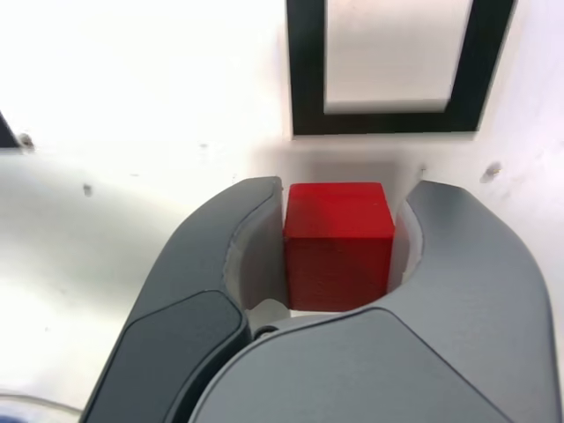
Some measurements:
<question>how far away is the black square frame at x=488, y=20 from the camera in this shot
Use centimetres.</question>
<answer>14.8cm</answer>
